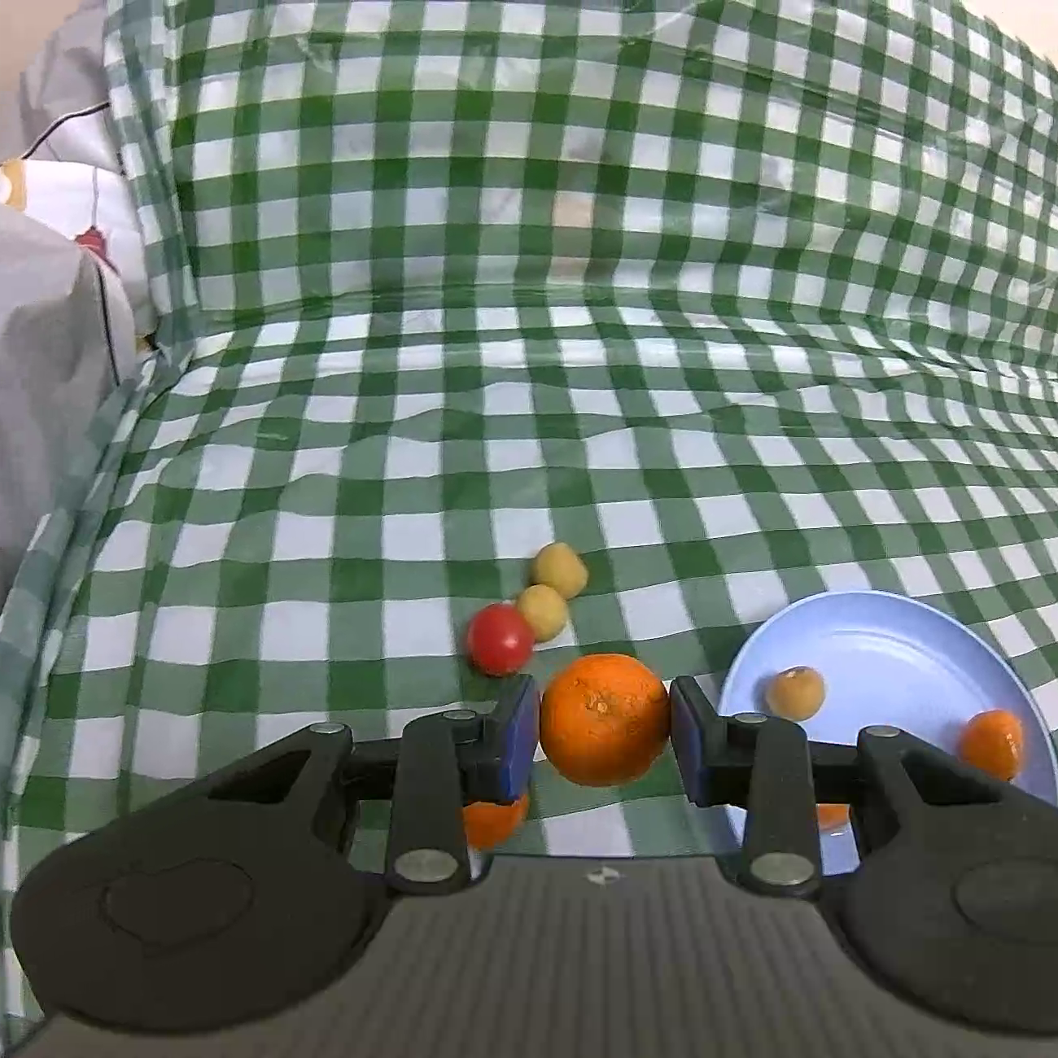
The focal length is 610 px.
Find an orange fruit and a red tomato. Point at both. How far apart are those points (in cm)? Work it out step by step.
Orange fruit: pixel (604, 718), depth ≈ 13.3 cm
Red tomato: pixel (500, 637), depth ≈ 26.2 cm
Gap in the image plane ≈ 4.7 cm
Depth gap = 26.2 - 13.3 = 12.9 cm
Straight-line distance = √(gap in the image plane² + depth gap²) = √(4.7² + 12.9²) = 13.7 cm
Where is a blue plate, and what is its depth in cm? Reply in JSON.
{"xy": [898, 662], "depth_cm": 30.3}
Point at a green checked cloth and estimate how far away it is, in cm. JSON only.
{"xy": [762, 306], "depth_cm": 54.8}
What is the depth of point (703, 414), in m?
0.419
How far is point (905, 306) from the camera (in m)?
0.578
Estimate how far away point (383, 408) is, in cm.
37.8
